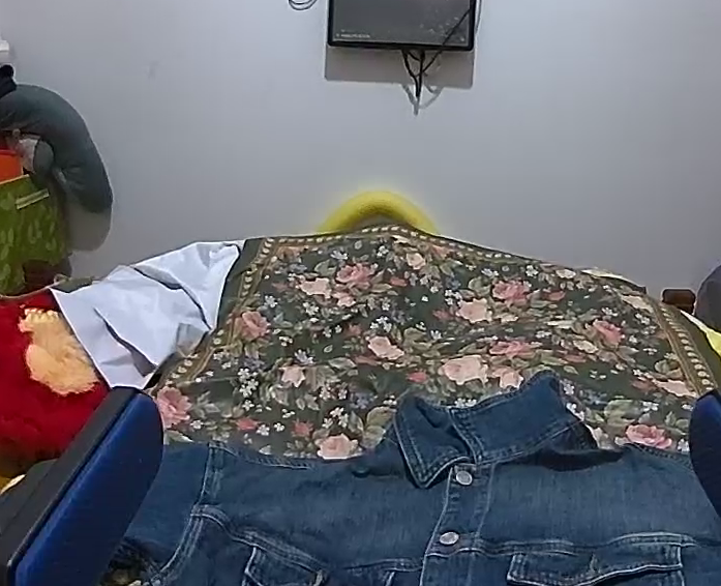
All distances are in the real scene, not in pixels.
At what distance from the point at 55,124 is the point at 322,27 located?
2.710ft

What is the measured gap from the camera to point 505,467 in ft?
1.99

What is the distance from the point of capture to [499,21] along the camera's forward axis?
163.5 centimetres

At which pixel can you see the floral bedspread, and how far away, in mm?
(425, 313), 992 mm

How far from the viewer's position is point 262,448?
677 mm

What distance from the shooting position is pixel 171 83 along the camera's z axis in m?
1.77

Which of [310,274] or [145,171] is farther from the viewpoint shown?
[145,171]

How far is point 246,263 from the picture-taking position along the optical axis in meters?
1.09

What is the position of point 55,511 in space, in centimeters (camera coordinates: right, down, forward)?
(-4.7, 3.5, 8.6)

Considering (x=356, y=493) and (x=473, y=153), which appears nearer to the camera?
(x=356, y=493)

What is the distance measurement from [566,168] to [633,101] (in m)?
0.29

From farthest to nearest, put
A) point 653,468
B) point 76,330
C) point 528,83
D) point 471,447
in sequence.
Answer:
1. point 528,83
2. point 76,330
3. point 471,447
4. point 653,468

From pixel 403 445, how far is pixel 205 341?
390 mm

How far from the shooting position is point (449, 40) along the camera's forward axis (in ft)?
5.24

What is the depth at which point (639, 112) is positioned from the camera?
1684 mm

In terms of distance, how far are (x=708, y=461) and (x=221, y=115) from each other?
1.84 m

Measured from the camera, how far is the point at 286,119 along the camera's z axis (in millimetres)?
1786

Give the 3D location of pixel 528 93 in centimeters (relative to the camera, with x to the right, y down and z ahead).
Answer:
(47.4, -56.3, 169.9)
